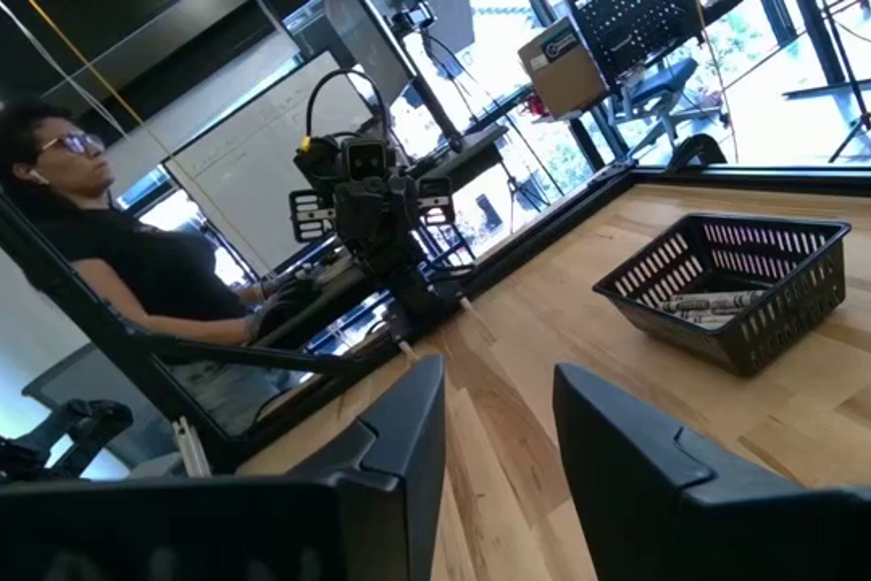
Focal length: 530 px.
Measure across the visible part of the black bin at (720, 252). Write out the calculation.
Physical size: about 16.9 cm
Edges: (596, 286), (840, 301)
Size in the image = sqrt((840 - 596)^2 + (301 - 286)^2) = 244 px
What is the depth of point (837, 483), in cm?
24.7
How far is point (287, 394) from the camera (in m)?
0.859
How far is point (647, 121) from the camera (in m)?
3.502
